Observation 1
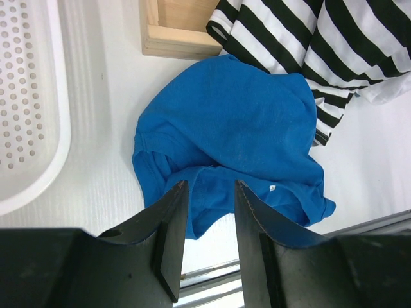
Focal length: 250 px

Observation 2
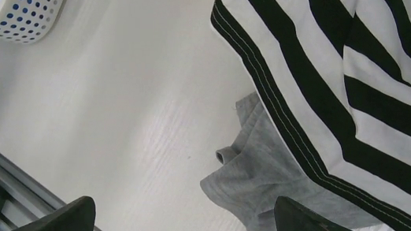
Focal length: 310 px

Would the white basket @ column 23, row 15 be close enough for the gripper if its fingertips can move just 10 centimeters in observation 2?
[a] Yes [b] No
b
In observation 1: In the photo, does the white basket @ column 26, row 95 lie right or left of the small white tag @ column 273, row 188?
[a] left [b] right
a
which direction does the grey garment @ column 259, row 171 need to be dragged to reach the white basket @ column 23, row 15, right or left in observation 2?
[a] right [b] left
b
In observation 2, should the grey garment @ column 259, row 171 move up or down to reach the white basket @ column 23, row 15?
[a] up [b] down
a
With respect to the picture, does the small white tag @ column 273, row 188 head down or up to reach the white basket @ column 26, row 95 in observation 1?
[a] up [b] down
a
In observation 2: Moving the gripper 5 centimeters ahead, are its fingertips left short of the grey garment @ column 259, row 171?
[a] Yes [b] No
a
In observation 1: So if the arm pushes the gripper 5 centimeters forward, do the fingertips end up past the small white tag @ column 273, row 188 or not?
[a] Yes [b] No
b
